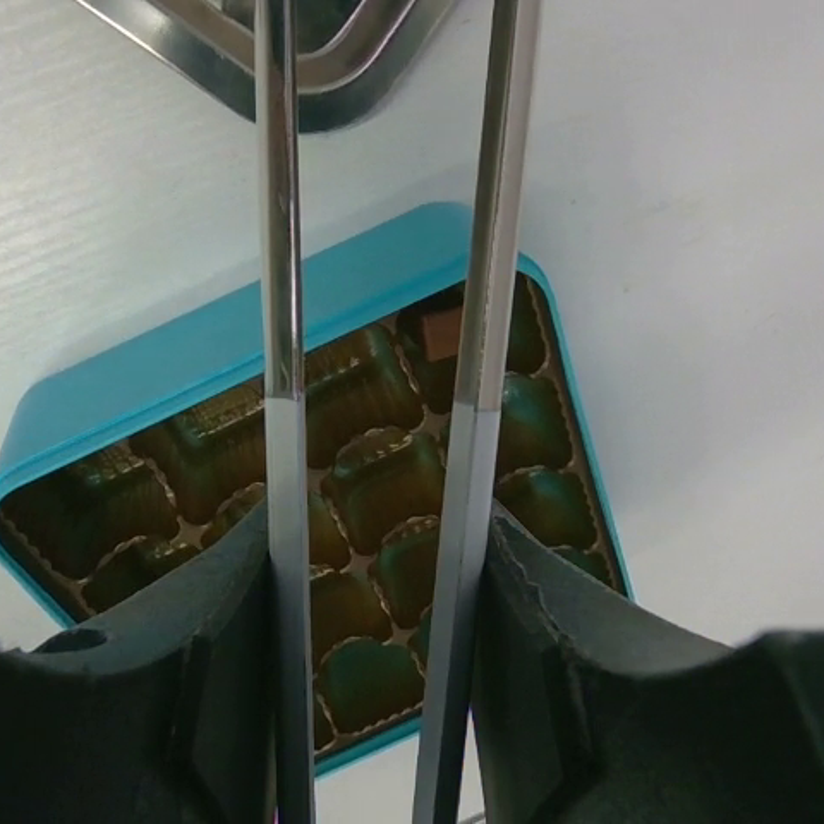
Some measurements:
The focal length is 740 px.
you're the gripper. is the teal square compartmented box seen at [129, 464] less than 20 cm from your fingertips? (Y/N)
Y
